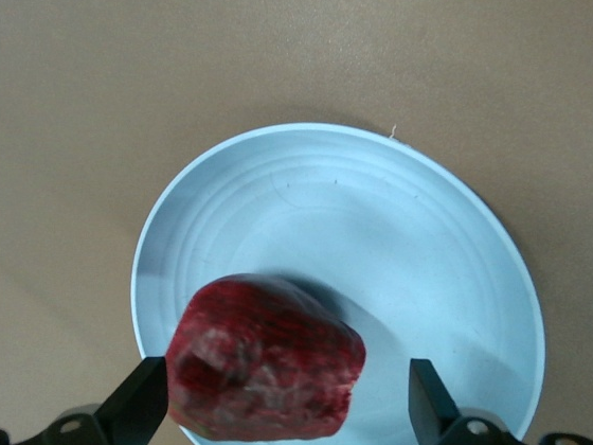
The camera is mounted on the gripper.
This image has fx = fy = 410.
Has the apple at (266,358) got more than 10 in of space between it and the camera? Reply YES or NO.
NO
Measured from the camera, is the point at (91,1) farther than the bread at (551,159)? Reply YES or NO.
not visible
